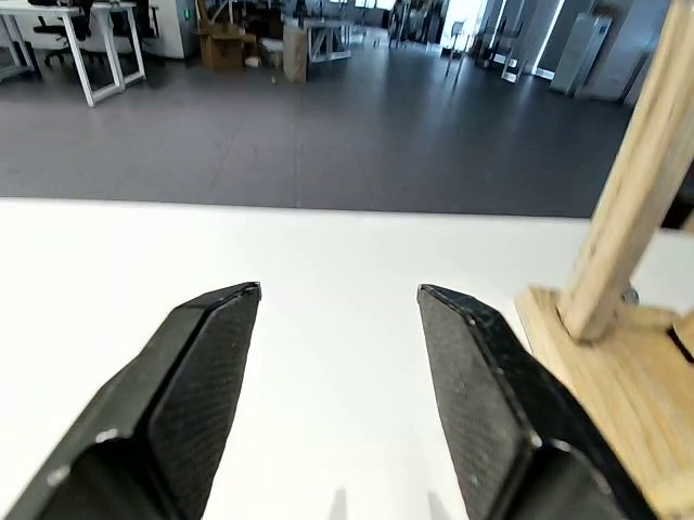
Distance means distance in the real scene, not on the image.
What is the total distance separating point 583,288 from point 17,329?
15.83 inches

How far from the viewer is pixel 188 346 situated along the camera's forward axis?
63mm

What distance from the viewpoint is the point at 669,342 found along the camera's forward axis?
253 millimetres

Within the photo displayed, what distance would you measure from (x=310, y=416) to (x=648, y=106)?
0.852 feet

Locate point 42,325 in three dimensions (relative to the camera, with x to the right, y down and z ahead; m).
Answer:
(-0.223, 0.035, 0.239)

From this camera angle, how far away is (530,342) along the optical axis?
0.892 feet

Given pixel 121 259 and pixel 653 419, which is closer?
pixel 653 419

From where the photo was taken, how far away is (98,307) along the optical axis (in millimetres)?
256

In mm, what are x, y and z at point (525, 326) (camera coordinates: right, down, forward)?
(154, 43, 286)

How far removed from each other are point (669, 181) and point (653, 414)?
0.144 metres

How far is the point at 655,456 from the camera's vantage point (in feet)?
0.613

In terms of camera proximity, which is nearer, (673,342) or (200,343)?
(200,343)

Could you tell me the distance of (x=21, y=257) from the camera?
0.942 feet

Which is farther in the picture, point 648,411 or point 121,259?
point 121,259

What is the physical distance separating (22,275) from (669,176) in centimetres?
45.9

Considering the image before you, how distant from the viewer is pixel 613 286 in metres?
0.216

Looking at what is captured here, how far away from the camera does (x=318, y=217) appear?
0.389 metres
